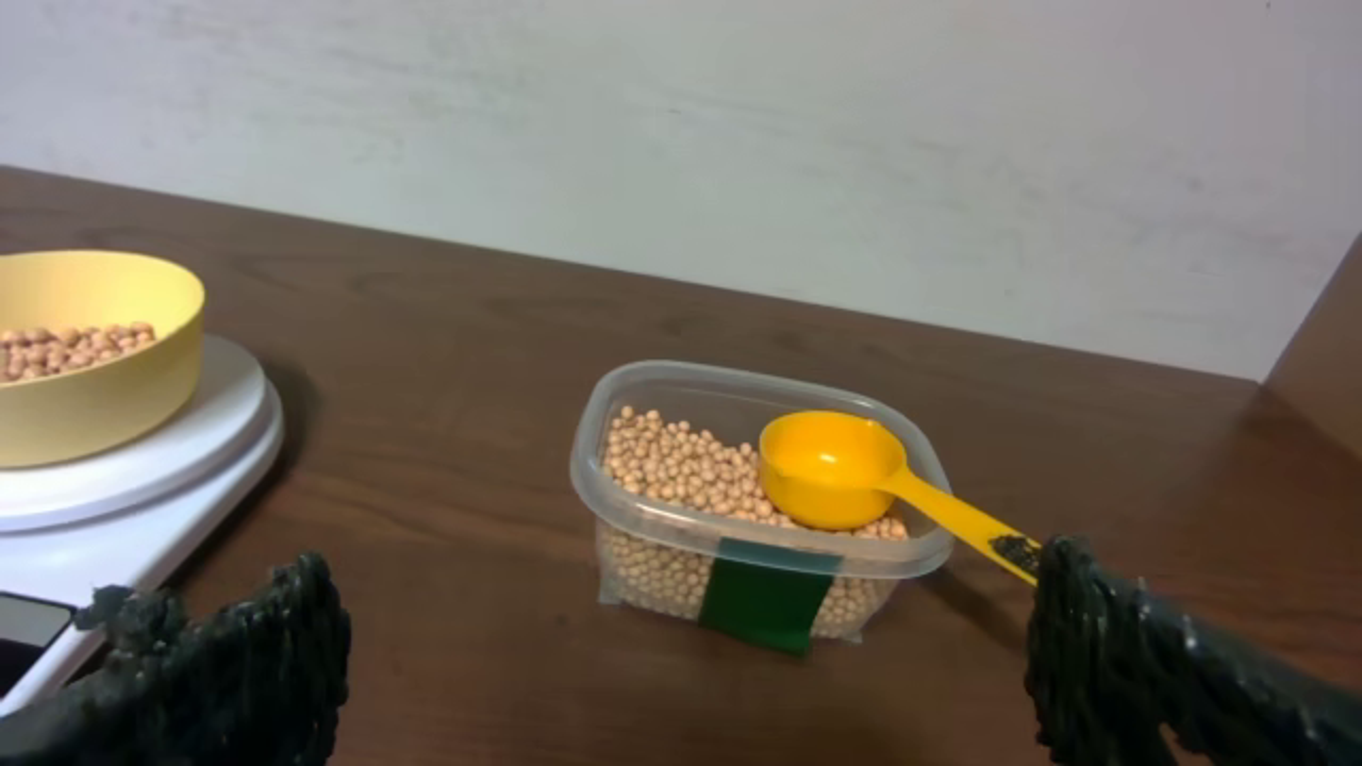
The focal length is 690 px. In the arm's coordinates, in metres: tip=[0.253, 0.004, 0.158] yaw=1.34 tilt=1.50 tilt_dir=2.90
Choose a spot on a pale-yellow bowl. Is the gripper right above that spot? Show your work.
Pale-yellow bowl: at (73, 413)
Where the gripper would land: below the image
Gap right in the image ≈ -0.211 m
Gap up in the image ≈ 0.146 m
Image right, in the arm's axes = (cos(yaw), sin(yaw)) = (cos(1.34), sin(1.34)) = (0.229, 0.973)
Image up, in the arm's axes = (-sin(yaw), cos(yaw)) = (-0.973, 0.229)
Move = gap right × image right + gap up × image up = -0.211 × (0.229, 0.973) + 0.146 × (-0.973, 0.229) = (-0.190, -0.172) m
Goal = tip + move = (0.253, 0.004) + (-0.190, -0.172) = (0.063, -0.168) m
Length of the move = √((-0.190)² + (-0.172)²) = 0.256 m
Lined up (within 0.02 m)? 0.256 ≥ 0.02, so no
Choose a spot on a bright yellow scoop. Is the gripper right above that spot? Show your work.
Bright yellow scoop: at (835, 458)
Where the gripper would land: below the image
Gap right in the image ≈ 0.088 m
Gap up in the image ≈ 0.201 m
Image right, in the arm's axes = (cos(yaw), sin(yaw)) = (cos(1.34), sin(1.34)) = (0.229, 0.973)
Image up, in the arm's axes = (-sin(yaw), cos(yaw)) = (-0.973, 0.229)
Move = gap right × image right + gap up × image up = 0.088 × (0.229, 0.973) + 0.201 × (-0.973, 0.229) = (-0.175, 0.132) m
Goal = tip + move = (0.253, 0.004) + (-0.175, 0.132) = (0.078, 0.136) m
Length of the move = √((-0.175)² + 0.132²) = 0.219 m
Lined up (within 0.02 m)? 0.219 ≥ 0.02, so no
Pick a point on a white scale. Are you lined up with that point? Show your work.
White scale: at (107, 513)
Where the gripper would land: below the image
Gap right in the image ≈ -0.212 m
Gap up in the image ≈ 0.146 m
Image right, in the arm's axes = (cos(yaw), sin(yaw)) = (cos(1.34), sin(1.34)) = (0.229, 0.973)
Image up, in the arm's axes = (-sin(yaw), cos(yaw)) = (-0.973, 0.229)
Move = gap right × image right + gap up × image up = -0.212 × (0.229, 0.973) + 0.146 × (-0.973, 0.229) = (-0.191, -0.173) m
Goal = tip + move = (0.253, 0.004) + (-0.191, -0.173) = (0.062, -0.169) m
Length of the move = √((-0.191)² + (-0.173)²) = 0.258 m
Lined up (within 0.02 m)? 0.258 ≥ 0.02, so no
